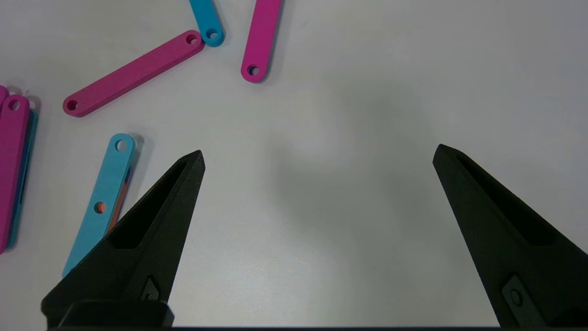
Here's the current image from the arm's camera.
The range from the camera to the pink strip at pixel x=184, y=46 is 9.7 inches.
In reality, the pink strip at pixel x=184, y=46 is 0.8 inches wide.
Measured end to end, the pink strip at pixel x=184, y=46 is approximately 5.0 inches.
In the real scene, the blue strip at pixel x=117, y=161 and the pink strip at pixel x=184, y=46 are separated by 4.2 inches, point to point.
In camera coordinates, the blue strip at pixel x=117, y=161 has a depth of 9.1 inches.
